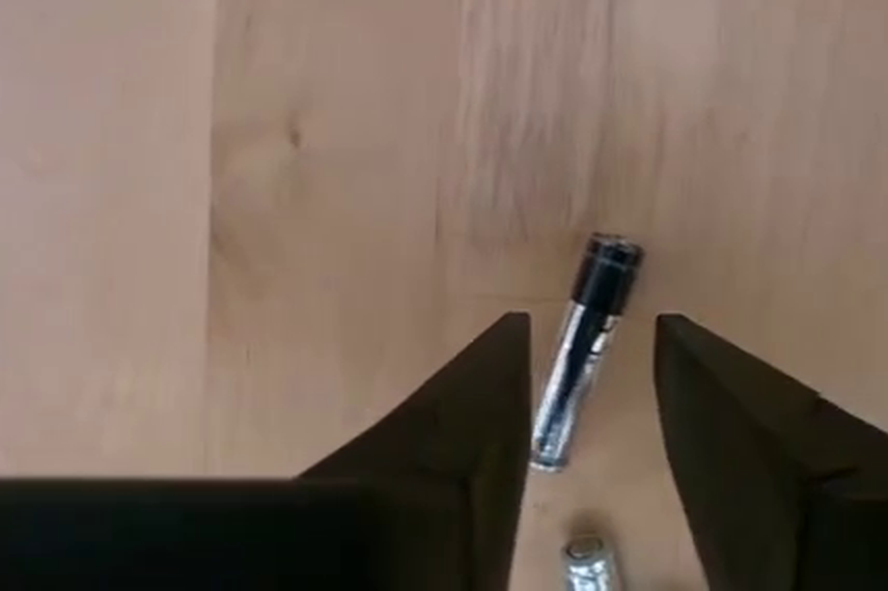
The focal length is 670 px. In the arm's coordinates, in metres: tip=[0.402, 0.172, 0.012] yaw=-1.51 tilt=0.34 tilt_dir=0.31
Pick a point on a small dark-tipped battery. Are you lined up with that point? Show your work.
Small dark-tipped battery: at (581, 353)
Going straight down, the gripper lands at: (606, 335)
Offset right in the image ≈ -0.004 m
Offset up in the image ≈ -0.003 m
Image right, in the arm's axes = (cos(yaw), sin(yaw)) = (cos(-1.51), sin(-1.51)) = (0.061, -0.998)
Image up, in the arm's axes = (-sin(yaw), cos(yaw)) = (0.998, 0.061)
Move = offset right × image right + offset up × image up = -0.004 × (0.061, -0.998) + (-0.003) × (0.998, 0.061) = (-0.003, 0.004) m
New position = tip + move = (0.402, 0.172) + (-0.003, 0.004) = (0.399, 0.176) m
Length of the move = √((-0.003)² + 0.004²) = 0.005 m
Lined up (within 0.02 m)? 0.005 < 0.02, so yes
